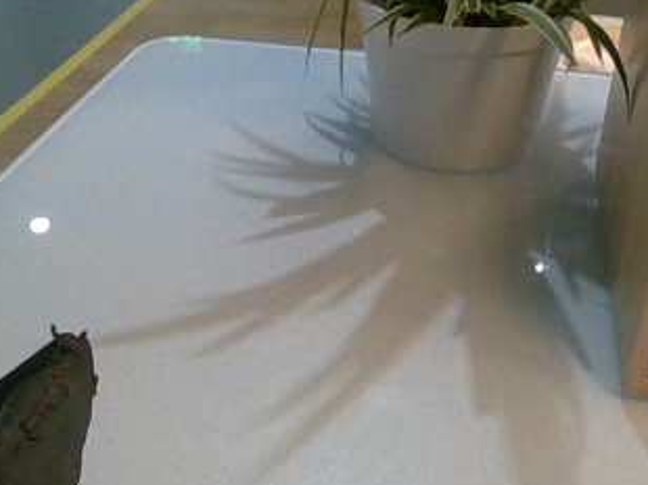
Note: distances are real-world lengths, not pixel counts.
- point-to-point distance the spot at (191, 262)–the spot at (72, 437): 49.1 centimetres.
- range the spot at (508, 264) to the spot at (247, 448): 23.5 centimetres.
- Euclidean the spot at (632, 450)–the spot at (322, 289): 21.6 centimetres.
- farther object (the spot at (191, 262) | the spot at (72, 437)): The spot at (191, 262).
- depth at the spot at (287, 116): 76.8 centimetres.
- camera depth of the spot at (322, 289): 55.9 centimetres.
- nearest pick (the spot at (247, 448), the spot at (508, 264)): The spot at (247, 448).
